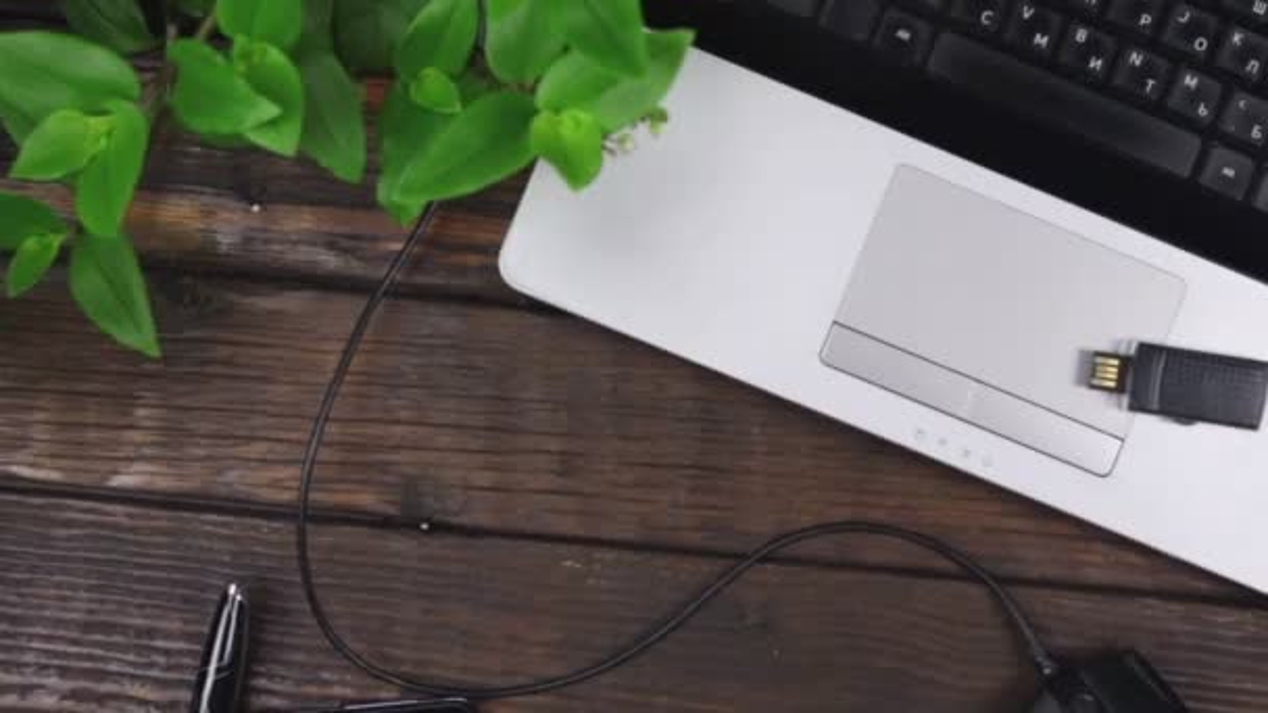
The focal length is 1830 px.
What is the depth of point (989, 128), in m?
0.567
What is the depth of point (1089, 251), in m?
0.577
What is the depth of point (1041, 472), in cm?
57.2
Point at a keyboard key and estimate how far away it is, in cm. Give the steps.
Pixel: (1062, 105)
Opposite edges: (933, 51), (1196, 159)
Apparent size = sqrt((1196 - 933)^2 + (159 - 51)^2) = 284 px
Physical size ≈ 8.6 cm
Depth = focal length * physical size / apparent size = 1830 * 8.6 / 284 = 55.4 cm
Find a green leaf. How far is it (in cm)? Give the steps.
Pixel: (612, 86)
Opposite edges: (539, 105), (685, 57)
Apparent size = sqrt((685 - 539)^2 + (105 - 57)^2) = 154 px
Physical size ≈ 4.2 cm
Depth = focal length * physical size / apparent size = 1830 * 4.2 / 154 = 49.9 cm
